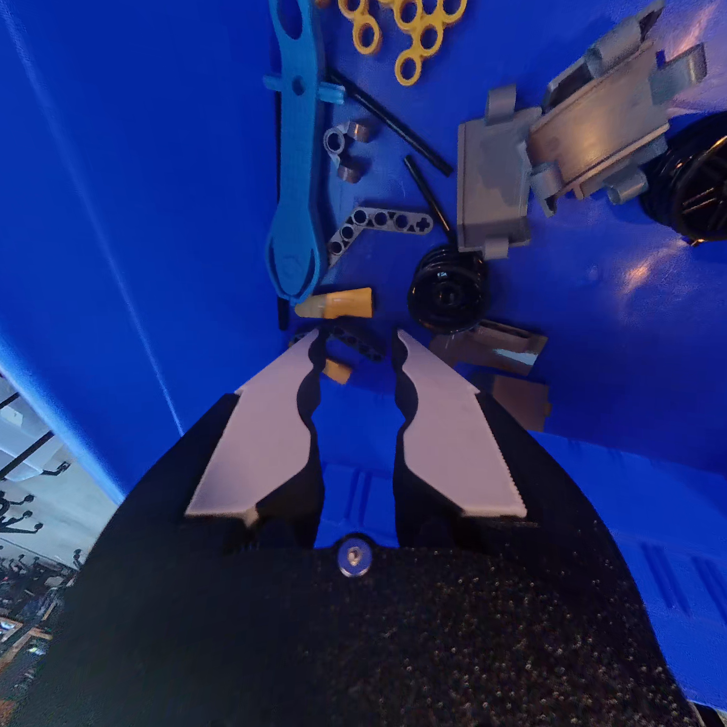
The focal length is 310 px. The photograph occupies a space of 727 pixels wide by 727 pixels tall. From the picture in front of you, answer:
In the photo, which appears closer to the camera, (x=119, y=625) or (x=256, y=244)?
(x=119, y=625)

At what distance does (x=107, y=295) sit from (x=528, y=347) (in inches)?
5.96

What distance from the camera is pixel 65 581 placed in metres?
3.925

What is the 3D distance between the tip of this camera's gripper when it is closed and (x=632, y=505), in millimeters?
162

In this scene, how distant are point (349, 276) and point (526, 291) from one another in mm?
77

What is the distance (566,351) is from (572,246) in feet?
0.164

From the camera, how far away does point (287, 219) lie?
4.60 inches

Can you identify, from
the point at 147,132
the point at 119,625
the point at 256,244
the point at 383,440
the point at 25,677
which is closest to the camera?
the point at 119,625

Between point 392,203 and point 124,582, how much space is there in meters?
0.130

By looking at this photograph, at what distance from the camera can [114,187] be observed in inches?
2.58

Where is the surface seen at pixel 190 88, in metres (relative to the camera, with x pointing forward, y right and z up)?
(0.075, -0.042, 0.067)

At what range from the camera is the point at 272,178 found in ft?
0.377

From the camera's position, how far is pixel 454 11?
0.085 meters

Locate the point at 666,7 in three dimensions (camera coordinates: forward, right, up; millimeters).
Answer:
(78, 77, 91)

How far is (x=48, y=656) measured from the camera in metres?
0.044

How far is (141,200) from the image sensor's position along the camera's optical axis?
0.235 ft

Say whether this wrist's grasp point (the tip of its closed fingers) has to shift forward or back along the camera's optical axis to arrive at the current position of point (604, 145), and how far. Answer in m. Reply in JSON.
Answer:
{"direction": "back", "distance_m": 0.060}

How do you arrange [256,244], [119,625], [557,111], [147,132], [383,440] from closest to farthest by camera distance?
1. [119,625]
2. [147,132]
3. [557,111]
4. [256,244]
5. [383,440]

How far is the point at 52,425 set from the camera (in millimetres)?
70

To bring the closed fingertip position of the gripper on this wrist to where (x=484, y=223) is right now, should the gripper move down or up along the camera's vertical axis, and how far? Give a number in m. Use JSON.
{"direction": "up", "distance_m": 0.037}

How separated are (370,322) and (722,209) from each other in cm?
12.2

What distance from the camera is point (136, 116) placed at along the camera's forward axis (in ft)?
0.215

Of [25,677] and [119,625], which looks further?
[25,677]

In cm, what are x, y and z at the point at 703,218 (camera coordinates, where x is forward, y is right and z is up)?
(8.9, 9.9, 4.2)

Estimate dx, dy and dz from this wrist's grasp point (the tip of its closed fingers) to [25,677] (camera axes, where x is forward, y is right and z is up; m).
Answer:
(2.651, -3.102, -2.904)

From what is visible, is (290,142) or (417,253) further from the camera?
(417,253)

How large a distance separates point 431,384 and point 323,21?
11.4cm
